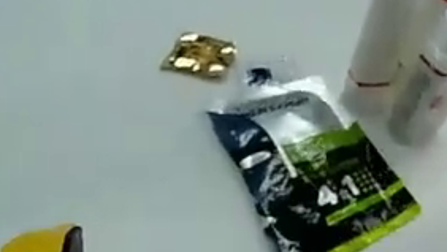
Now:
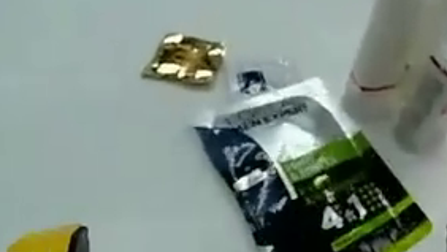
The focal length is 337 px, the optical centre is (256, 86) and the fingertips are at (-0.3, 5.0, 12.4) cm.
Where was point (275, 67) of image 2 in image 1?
[280, 64]
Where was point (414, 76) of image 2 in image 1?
[406, 74]
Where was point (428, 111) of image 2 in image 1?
[417, 105]
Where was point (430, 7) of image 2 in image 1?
[420, 12]
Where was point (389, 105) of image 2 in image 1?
[383, 101]
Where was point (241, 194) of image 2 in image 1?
[247, 171]
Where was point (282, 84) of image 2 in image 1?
[287, 80]
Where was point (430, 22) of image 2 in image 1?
[420, 26]
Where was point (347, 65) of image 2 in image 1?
[346, 65]
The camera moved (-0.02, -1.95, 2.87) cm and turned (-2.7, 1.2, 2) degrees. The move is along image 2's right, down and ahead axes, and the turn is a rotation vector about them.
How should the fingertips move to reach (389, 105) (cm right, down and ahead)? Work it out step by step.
Match in image 1: (383, 101)
Lens distortion: small
With the camera's turn undone = (383, 101) rotated by (2.7, -1.2, -2) degrees = (375, 81)
Disparity in y = 81 - 105 = -24 px
Pixels from centre = 81 - 86 = -5 px
Depth = (focal length × move down - pixels from centre × move ahead) / disparity = (337 × (-1.95) - (-5) × 2.87) / (-24) = (-657.15 - (-14.35)) / (-24) = -642.8 / (-24) = 26.8 cm
Right of the camera ≈ 11.1 cm
Down from the camera ≈ 1.6 cm
From the fingertips = (right, down, depth) - fingertips = (11.1, 1.6, 26.8) - (-0.3, 5.0, 12.4) = (11.4, -3.4, 14.4) cm
Between the fingers? no
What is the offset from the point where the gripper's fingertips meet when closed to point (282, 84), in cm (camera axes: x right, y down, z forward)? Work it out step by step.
Match in image 1: (287, 80)
Lens distortion: small
With the camera's turn undone = (287, 80) rotated by (2.7, -1.2, -2) degrees = (279, 63)
Disparity in y = 63 - 84 = -21 px
Pixels from centre = 63 - 86 = -23 px
Depth = (focal length × move down - pixels from centre × move ahead) / disparity = (337 × (-1.95) - (-23) × 2.87) / (-21) = (-657.15 - (-66.01)) / (-21) = -591.14 / (-21) = 28.1 cm
Right of the camera = (x - centre x) × depth / focal length = (282 - 256) × 28.1 / 337 = 2.2 cm
Down from the camera = (y - centre y) × depth / focal length = (84 - 86) × 28.1 / 337 = -0.2 cm
From the fingertips = (right, down, depth) - fingertips = (2.2, -0.2, 28.1) - (-0.3, 5.0, 12.4) = (2.5, -5.2, 15.7) cm
Between the fingers? no
